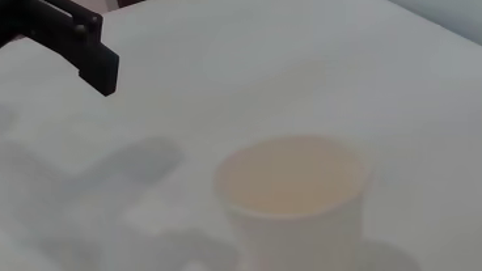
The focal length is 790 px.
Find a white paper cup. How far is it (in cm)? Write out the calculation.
Position in the image: (291, 191)
Endpoints: (243, 253), (361, 212)
Span in pixels = sqrt((361 - 243)^2 + (253 - 212)^2) = 125 px
Actual span: about 5.9 cm
Depth = focal length * actual span / span in pixels = 790 * 5.9 / 125 = 37.3 cm
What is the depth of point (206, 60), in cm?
68.2
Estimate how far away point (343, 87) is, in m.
0.608
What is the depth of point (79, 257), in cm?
47.8
